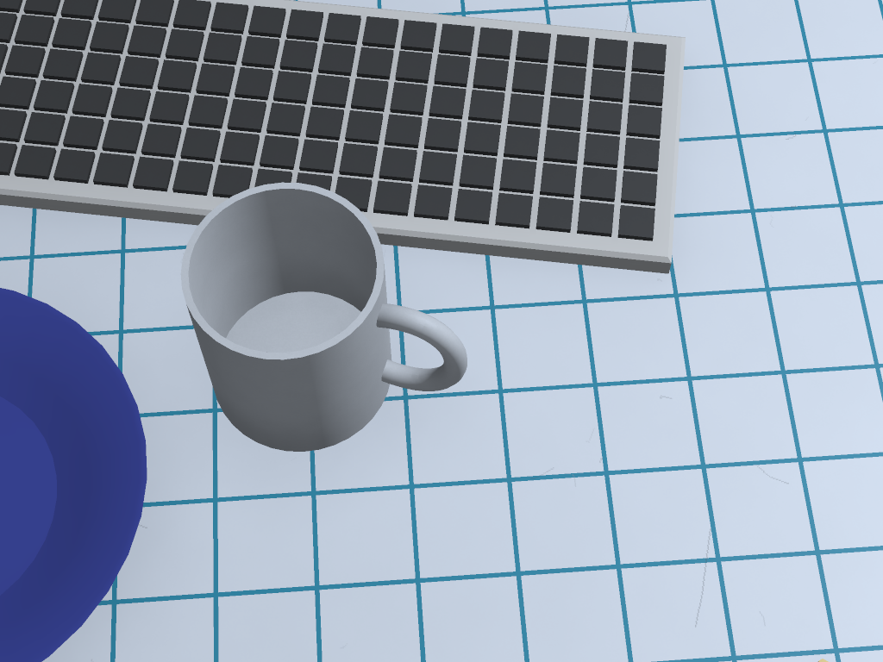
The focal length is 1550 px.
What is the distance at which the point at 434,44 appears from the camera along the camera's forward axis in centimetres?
76.9

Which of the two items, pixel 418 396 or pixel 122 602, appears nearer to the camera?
pixel 122 602

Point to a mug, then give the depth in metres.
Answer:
[298, 299], 0.715 metres

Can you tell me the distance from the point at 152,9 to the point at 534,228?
0.742 feet

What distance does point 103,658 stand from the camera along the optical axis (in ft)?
2.111

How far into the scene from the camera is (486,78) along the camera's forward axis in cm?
75.6

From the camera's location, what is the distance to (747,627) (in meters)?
0.648

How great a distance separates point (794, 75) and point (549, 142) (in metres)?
0.136

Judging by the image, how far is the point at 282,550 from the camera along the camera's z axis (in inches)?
26.16

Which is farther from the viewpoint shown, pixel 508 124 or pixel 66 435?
pixel 508 124

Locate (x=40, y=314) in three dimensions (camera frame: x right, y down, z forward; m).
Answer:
(-0.179, -0.007, 0.692)

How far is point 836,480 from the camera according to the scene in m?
0.678

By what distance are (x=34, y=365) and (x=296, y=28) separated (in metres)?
0.213

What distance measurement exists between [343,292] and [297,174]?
0.213 ft

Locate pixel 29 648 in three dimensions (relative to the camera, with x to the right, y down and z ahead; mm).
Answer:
(-166, 128, 625)

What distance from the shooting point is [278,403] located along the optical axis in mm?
640

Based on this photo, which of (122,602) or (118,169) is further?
(118,169)

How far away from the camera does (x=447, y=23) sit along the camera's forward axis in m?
0.775
